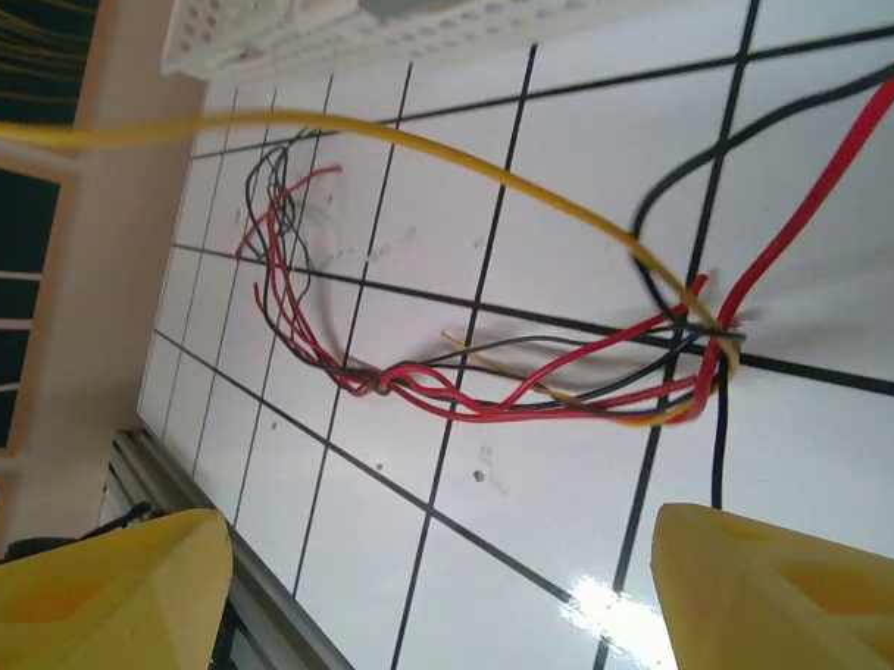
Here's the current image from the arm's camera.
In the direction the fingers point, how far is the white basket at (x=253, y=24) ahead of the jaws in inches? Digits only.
11.9
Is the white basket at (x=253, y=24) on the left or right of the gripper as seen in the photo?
left
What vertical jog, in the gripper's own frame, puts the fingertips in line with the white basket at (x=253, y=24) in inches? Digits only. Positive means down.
-3.1
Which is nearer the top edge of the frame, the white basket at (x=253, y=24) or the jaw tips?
the white basket at (x=253, y=24)
